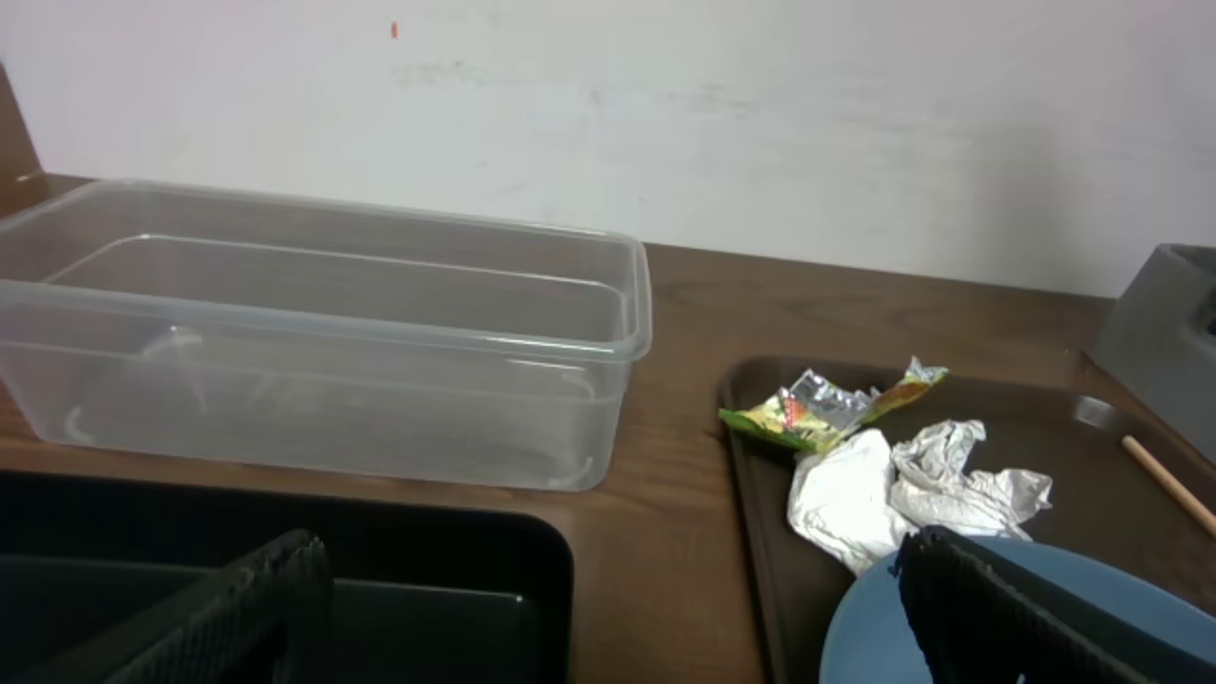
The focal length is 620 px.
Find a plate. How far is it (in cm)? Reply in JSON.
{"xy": [871, 654], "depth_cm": 23.6}
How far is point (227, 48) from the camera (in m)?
0.531
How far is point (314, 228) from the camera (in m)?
0.373
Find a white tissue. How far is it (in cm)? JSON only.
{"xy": [855, 510], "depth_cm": 30.6}
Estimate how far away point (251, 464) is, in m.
0.313
